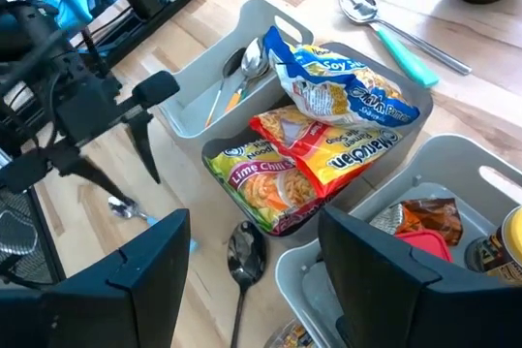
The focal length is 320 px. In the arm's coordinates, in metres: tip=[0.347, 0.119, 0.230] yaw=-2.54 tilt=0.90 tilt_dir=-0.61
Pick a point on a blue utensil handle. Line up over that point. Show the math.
Blue utensil handle: at (422, 76)
Going straight down, the gripper lands at: (338, 291)
Gap right in the picture ≈ 0.126 m
Gap up in the picture ≈ 0.225 m
Picture right, in the arm's axes = (cos(yaw), sin(yaw)) = (cos(-2.54), sin(-2.54)) = (-0.824, -0.566)
Picture up, in the arm's axes = (-sin(yaw), cos(yaw)) = (0.566, -0.824)
Move = gap right × picture right + gap up × picture up = 0.126 × (-0.824, -0.566) + 0.225 × (0.566, -0.824) = (0.024, -0.257) m
Goal = tip + move = (0.347, 0.119) + (0.024, -0.257) = (0.371, -0.138) m
Length of the move = √(0.024² + (-0.257)²) = 0.258 m
Lined up to begin with (within 0.02 m)? 0.258 ≥ 0.02, so no
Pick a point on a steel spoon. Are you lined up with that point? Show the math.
Steel spoon: at (364, 16)
Going straight down, the gripper lands at: (338, 291)
Gap right in the picture ≈ 0.085 m
Gap up in the picture ≈ 0.346 m
Picture right, in the arm's axes = (cos(yaw), sin(yaw)) = (cos(-2.54), sin(-2.54)) = (-0.824, -0.566)
Picture up, in the arm's axes = (-sin(yaw), cos(yaw)) = (0.566, -0.824)
Move = gap right × picture right + gap up × picture up = 0.085 × (-0.824, -0.566) + 0.346 × (0.566, -0.824) = (0.126, -0.333) m
Goal = tip + move = (0.347, 0.119) + (0.126, -0.333) = (0.473, -0.214) m
Length of the move = √(0.126² + (-0.333)²) = 0.356 m
Lined up (within 0.02 m)? 0.356 ≥ 0.02, so no
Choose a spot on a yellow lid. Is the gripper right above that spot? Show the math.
Yellow lid: at (521, 231)
Going straight down, the gripper lands at: (338, 291)
Gap right in the picture ≈ 0.119 m
Gap up in the picture ≈ 0.019 m
Picture right, in the arm's axes = (cos(yaw), sin(yaw)) = (cos(-2.54), sin(-2.54)) = (-0.824, -0.566)
Picture up, in the arm's axes = (-sin(yaw), cos(yaw)) = (0.566, -0.824)
Move = gap right × picture right + gap up × picture up = 0.119 × (-0.824, -0.566) + 0.019 × (0.566, -0.824) = (-0.087, -0.083) m
Goal = tip + move = (0.347, 0.119) + (-0.087, -0.083) = (0.260, 0.036) m
Length of the move = √((-0.087)² + (-0.083)²) = 0.120 m
Lined up (within 0.02 m)? 0.120 ≥ 0.02, so no
